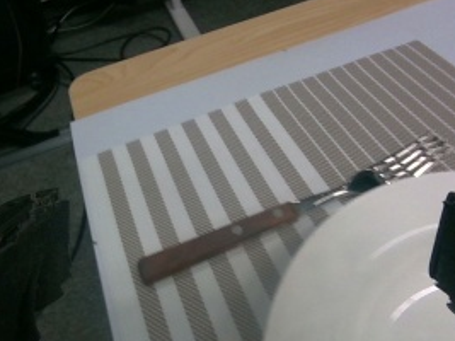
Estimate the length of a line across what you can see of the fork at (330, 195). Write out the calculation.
Physical span: about 21.6 cm
Endpoints: (141, 277), (446, 145)
Span in pixels = sqrt((446 - 141)^2 + (277 - 145)^2) = 332 px
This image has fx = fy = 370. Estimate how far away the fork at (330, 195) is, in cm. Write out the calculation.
Depth = focal length * physical span / span in pixels = 370 * 21.6 / 332 = 24.1 cm
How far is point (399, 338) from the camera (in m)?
0.173
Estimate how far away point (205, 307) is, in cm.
20.2
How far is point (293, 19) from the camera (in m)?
0.391
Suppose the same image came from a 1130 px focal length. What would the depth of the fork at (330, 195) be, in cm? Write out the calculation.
Depth = focal length * physical span / span in pixels = 1130 * 21.6 / 332 = 73.5 cm
